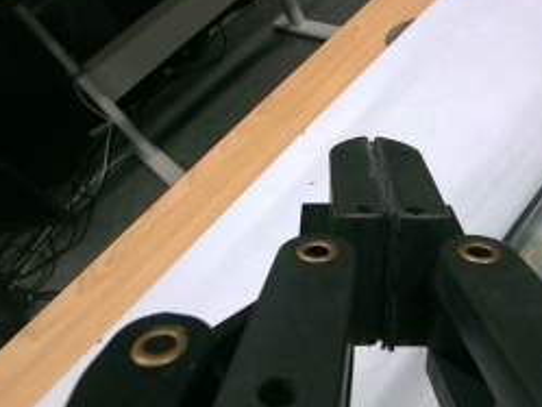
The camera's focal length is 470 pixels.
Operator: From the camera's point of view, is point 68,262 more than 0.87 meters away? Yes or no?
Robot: Yes.
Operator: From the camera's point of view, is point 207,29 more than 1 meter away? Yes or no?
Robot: Yes.
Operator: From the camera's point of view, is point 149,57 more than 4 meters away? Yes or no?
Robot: No.
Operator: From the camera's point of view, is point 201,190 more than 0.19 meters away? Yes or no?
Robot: Yes.
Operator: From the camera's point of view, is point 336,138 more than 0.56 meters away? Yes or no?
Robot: No.
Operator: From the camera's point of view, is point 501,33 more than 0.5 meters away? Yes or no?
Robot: No.
